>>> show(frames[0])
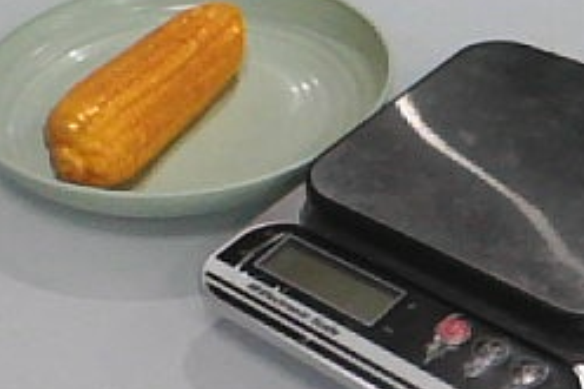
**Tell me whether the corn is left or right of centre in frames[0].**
left

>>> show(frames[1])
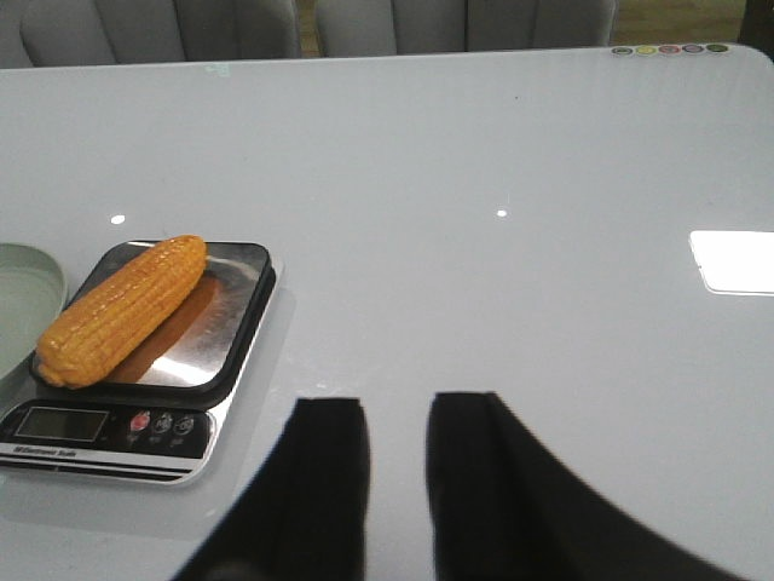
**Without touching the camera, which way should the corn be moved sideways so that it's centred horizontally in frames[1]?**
right

